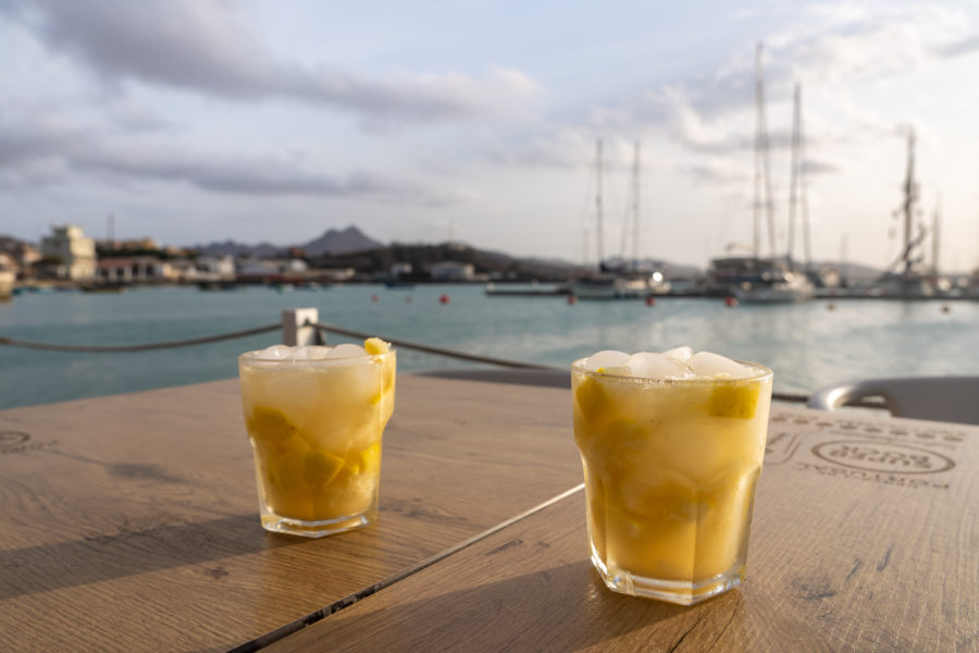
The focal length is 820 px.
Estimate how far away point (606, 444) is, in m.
0.350
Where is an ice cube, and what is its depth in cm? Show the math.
Position in the image: (717, 367)
Endpoints: (690, 360), (751, 373)
Apparent size = √((751 − 690)² + (373 − 360)²) = 62 px
Physical size ≈ 2.6 cm
Distance from the camera = focal length × physical size / apparent size = 820 × 2.6 / 62 = 34.4 cm
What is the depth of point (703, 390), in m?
0.338
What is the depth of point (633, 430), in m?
0.344
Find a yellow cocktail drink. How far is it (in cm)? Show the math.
Position in the image: (670, 467)
Endpoints: (668, 352), (674, 602)
Apparent size = √((674 − 668)² + (602 − 352)²) = 250 px
Physical size ≈ 10.6 cm
Distance from the camera = focal length × physical size / apparent size = 820 × 10.6 / 250 = 34.8 cm
